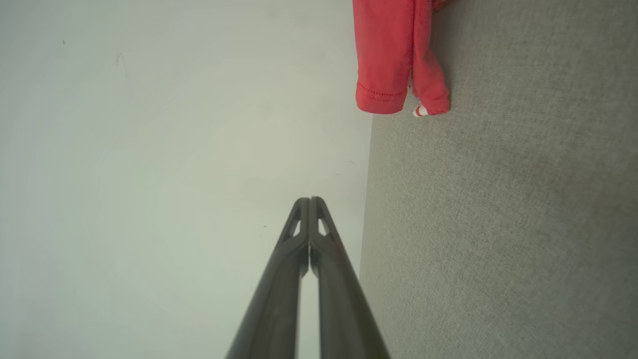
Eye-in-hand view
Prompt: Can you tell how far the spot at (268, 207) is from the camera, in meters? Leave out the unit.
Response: 0.645

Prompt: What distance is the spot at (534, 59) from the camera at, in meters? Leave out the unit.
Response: 0.141

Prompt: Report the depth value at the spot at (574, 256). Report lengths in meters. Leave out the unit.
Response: 0.122

